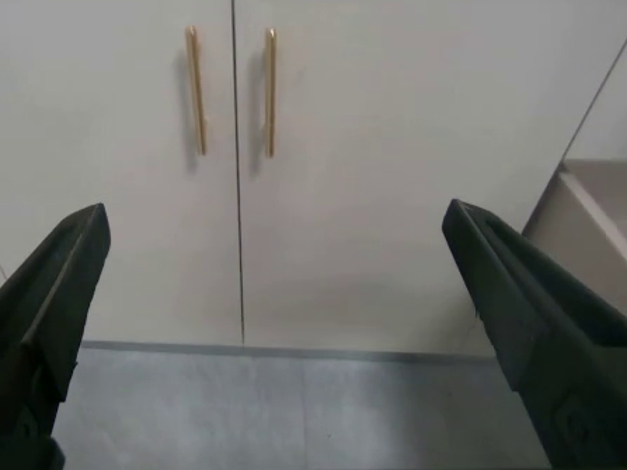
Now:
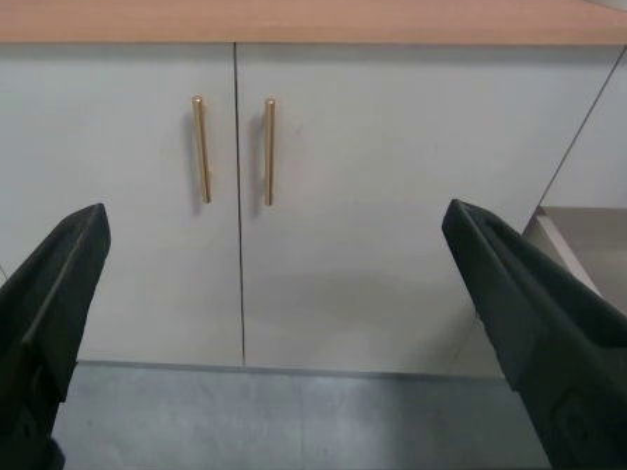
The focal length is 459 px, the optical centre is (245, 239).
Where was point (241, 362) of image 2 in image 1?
[241, 342]
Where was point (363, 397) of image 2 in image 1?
[368, 380]
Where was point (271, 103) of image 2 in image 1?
[272, 34]
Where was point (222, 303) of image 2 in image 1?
[219, 275]
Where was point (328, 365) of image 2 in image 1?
[332, 345]
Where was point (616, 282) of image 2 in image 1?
out of view
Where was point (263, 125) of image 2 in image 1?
[262, 65]
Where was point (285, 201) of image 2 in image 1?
[287, 155]
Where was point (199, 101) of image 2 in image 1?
[193, 34]
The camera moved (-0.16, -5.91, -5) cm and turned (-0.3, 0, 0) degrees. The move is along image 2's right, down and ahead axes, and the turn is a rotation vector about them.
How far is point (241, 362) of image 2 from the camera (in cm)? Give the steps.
In image 1: (241, 342)
Lens distortion: small
With the camera's turn undone = (241, 342) rotated by (0.3, 0, 0) degrees = (241, 339)
Parallax in y = 339 - 362 = -23 px
Pixels from centre = 339 - 239 = 100 px
Depth = (focal length * move down - pixels from centre * move ahead) / parallax = (459 * (-5.91) - 100 * (-5)) / (-23) = (-2712.69 - (-500)) / (-23) = -2212.69 / (-23) = 96.2 cm
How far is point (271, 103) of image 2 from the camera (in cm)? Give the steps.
In image 1: (272, 34)
Lens distortion: small
With the camera's turn undone = (272, 34) rotated by (0.3, 0, 0) degrees = (272, 31)
Parallax in y = 31 - 103 = -72 px
Pixels from centre = 31 - 239 = -208 px
Depth = (focal length * move down - pixels from centre * move ahead) / parallax = (459 * (-5.91) - (-208) * (-5)) / (-72) = (-2712.69 - 1040) / (-72) = -3752.69 / (-72) = 52.1 cm
